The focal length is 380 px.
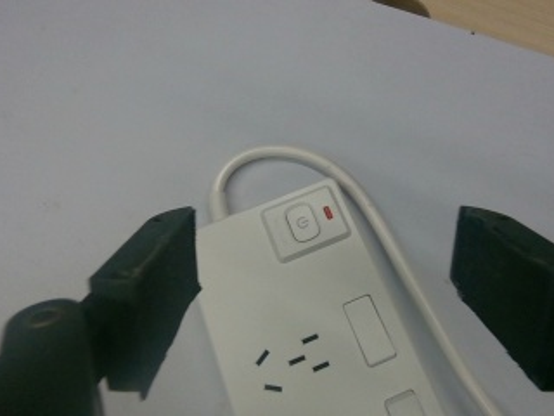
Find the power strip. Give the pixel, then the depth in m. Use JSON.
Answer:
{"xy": [305, 321], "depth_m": 0.173}

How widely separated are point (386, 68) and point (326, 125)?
2.24 inches

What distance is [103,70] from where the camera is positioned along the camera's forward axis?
260mm

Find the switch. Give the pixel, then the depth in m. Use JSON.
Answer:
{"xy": [303, 226], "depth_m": 0.185}

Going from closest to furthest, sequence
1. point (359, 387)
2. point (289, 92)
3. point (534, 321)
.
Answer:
point (534, 321) < point (359, 387) < point (289, 92)

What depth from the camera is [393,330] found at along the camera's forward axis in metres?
0.168

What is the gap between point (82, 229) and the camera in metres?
0.224

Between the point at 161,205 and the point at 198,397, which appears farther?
the point at 161,205

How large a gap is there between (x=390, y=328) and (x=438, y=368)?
0.129ft

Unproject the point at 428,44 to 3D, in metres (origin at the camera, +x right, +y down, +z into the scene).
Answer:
(0.099, -0.107, 0.242)

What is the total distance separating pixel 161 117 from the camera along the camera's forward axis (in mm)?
244

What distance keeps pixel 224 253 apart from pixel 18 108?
7.29 inches

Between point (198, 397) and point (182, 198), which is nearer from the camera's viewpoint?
point (198, 397)

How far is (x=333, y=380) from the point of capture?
0.164 metres

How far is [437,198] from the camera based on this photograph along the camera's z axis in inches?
8.26

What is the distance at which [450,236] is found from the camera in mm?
203

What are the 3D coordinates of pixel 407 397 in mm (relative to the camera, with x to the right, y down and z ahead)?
(56, 81, 159)

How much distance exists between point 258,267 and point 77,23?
0.231 metres

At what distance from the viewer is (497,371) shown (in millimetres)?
181

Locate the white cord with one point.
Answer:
(288, 156)
